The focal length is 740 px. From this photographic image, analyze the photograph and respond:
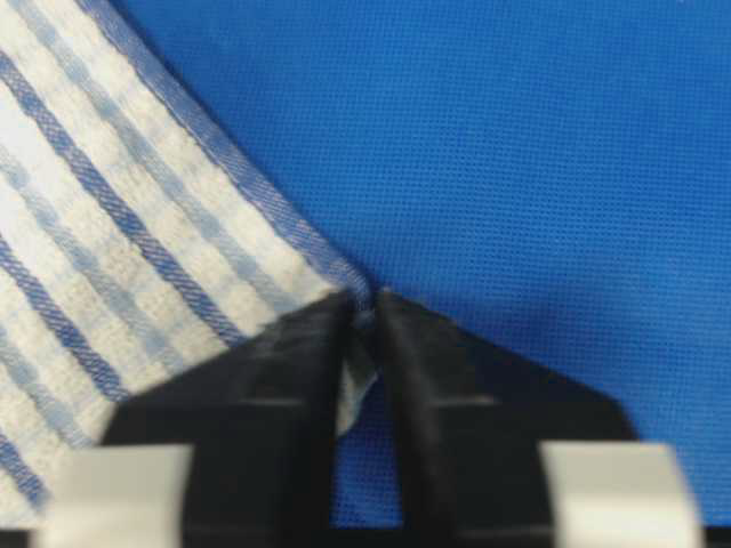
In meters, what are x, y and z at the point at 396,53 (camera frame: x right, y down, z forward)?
(0.007, -0.048, 0.153)

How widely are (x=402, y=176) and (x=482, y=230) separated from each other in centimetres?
1.9

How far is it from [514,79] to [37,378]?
4.47 inches

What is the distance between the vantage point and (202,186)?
0.15 meters

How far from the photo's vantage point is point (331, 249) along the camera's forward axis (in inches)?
6.52

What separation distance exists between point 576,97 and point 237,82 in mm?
70

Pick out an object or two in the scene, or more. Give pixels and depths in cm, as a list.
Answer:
- towel (127, 228): 15.2 cm

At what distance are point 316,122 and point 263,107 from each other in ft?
0.04

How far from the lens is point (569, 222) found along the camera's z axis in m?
0.15

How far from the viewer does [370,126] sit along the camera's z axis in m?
0.15

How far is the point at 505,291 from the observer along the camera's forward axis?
0.14 m

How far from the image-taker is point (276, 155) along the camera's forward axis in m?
0.15

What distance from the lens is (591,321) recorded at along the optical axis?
142 mm

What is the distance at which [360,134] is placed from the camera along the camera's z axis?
0.15 m

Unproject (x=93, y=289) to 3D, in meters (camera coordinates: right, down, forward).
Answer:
(-0.054, 0.001, 0.150)
